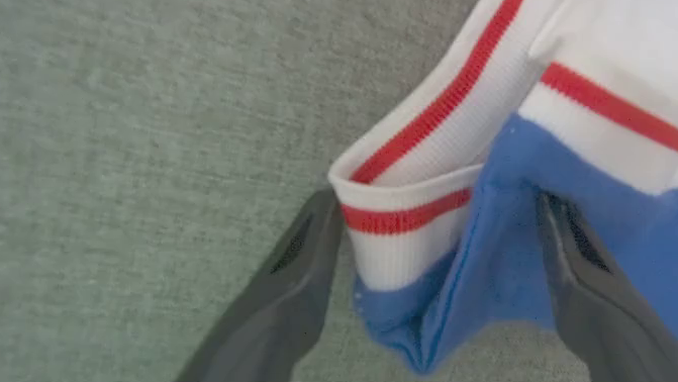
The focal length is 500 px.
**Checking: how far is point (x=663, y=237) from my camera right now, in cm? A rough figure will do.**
Depth: 12 centimetres.

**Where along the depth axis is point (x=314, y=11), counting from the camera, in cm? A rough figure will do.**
Approximately 10 centimetres.

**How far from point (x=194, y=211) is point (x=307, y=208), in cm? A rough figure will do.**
About 2 centimetres.

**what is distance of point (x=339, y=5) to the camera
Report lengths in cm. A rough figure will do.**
About 10 centimetres from the camera.

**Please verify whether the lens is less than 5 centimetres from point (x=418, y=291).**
Nope.

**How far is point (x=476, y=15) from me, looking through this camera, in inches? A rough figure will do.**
About 4 inches.

